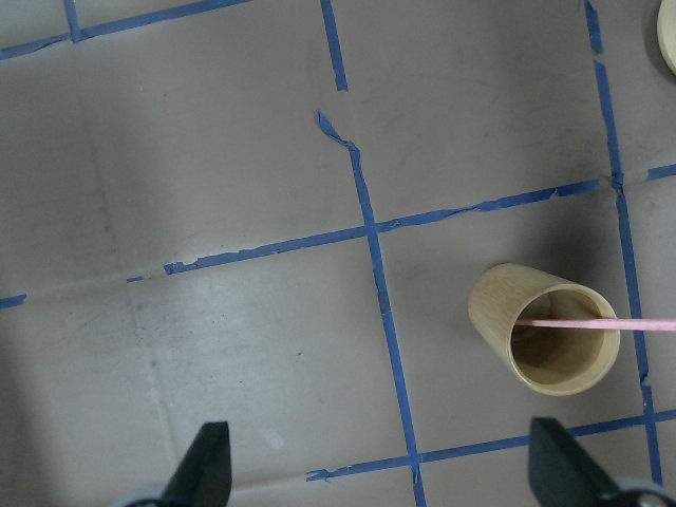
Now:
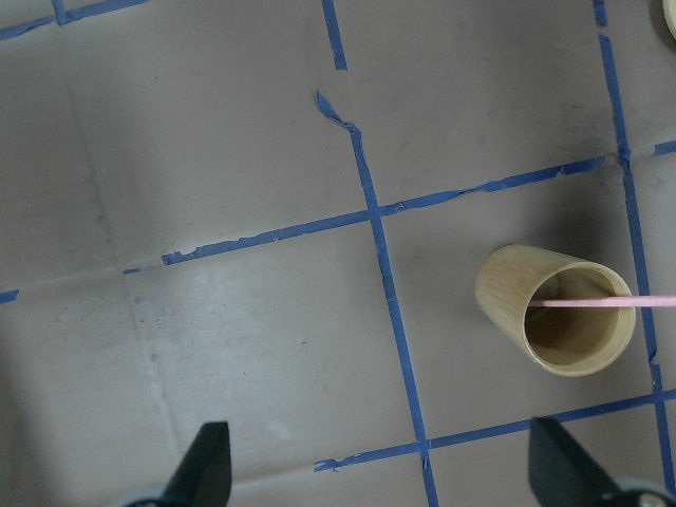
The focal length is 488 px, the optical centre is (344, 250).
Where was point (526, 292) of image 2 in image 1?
[513, 311]
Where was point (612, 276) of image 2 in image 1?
[597, 298]
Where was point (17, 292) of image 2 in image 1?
[24, 296]
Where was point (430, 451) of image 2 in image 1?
[421, 465]
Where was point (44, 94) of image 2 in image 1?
[57, 108]
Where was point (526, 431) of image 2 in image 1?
[516, 448]
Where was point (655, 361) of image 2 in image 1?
[646, 383]
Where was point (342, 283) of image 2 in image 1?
[338, 297]
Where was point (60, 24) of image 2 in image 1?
[75, 42]
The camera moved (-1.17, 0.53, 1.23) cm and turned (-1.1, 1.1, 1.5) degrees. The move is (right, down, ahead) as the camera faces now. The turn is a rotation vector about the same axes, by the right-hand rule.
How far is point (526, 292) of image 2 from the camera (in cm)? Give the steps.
In image 1: (513, 311)
Lens distortion: small
Without the rotation = (513, 311) rotated by (1.1, -1.1, -1.5) degrees = (504, 297)
Shift in x = 504 - 526 = -22 px
Pixels from centre = 504 - 344 = 160 px
Depth = (focal length * move right - pixels from centre * move ahead) / shift = (488 * (-1.17) - 160 * 1.23) / (-22) = (-570.96 - 196.8) / (-22) = -767.76 / (-22) = 34.9 cm
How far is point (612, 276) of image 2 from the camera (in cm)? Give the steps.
In image 1: (597, 298)
Lens distortion: small
Without the rotation = (597, 298) rotated by (1.1, -1.1, -1.5) degrees = (586, 282)
Shift in x = 586 - 612 = -26 px
Pixels from centre = 586 - 344 = 242 px
Depth = (focal length * move right - pixels from centre * move ahead) / shift = (488 * (-1.17) - 242 * 1.23) / (-26) = (-570.96 - 297.66) / (-26) = -868.62 / (-26) = 33.4 cm
